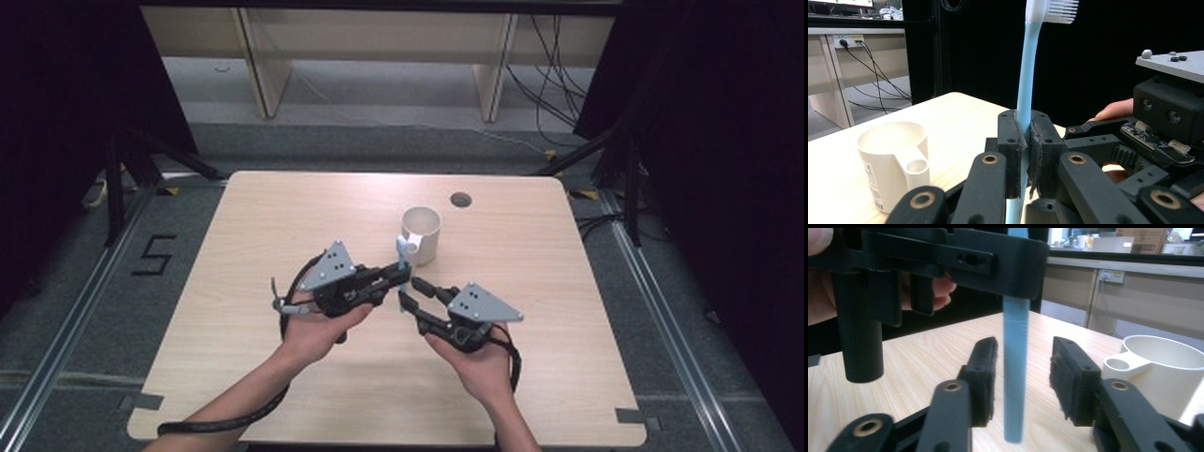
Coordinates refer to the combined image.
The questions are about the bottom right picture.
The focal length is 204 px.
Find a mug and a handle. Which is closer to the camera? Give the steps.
Mug: pixel (1158, 368), depth ≈ 18.4 cm
Handle: pixel (1015, 368), depth ≈ 10.6 cm
Compare the depths: 10.6 < 18.4
Closer to the camera: handle
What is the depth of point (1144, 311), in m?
1.41
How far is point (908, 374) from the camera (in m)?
0.33
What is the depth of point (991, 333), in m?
0.48
